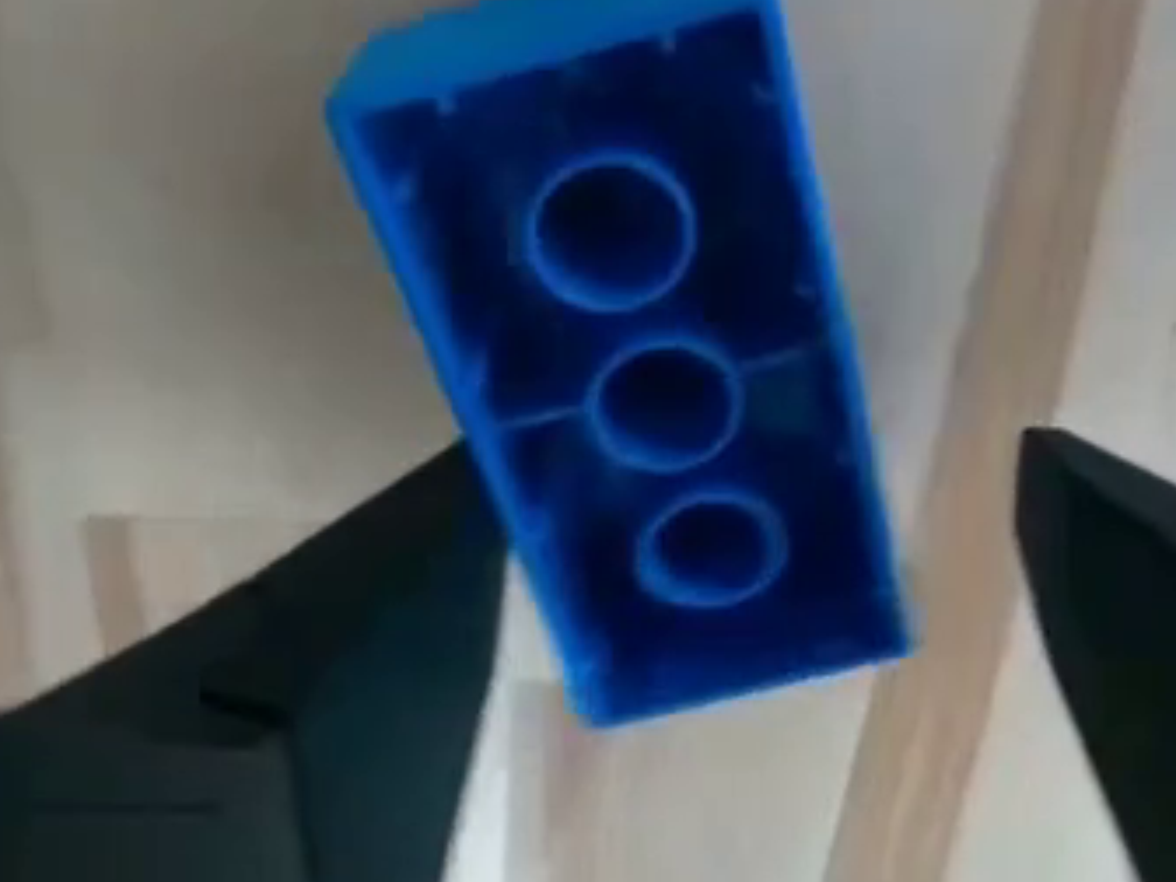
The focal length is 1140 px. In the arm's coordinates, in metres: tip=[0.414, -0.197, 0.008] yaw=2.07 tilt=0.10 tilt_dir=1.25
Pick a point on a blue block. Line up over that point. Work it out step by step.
Blue block: at (666, 369)
Spot straight below the gripper: (777, 476)
Offset right in the picture ≈ -0.011 m
Offset up in the picture ≈ 0.017 m
Picture right, in the arm's axes = (cos(yaw), sin(yaw)) = (cos(2.07), sin(2.07)) = (-0.479, 0.878)
Picture up, in the arm's axes = (-sin(yaw), cos(yaw)) = (-0.878, -0.479)
Move = offset right * picture right + offset up * picture up = -0.011 * (-0.479, 0.878) + 0.017 * (-0.878, -0.479) = (-0.010, -0.018) m
Target = tip + move = (0.414, -0.197) + (-0.010, -0.018) = (0.404, -0.215) m
Distance to move = sqrt((-0.010)^2 + (-0.018)^2) = 0.021 m
Lined up to begin with (within 0.02 m)? 0.021 >= 0.02, so no
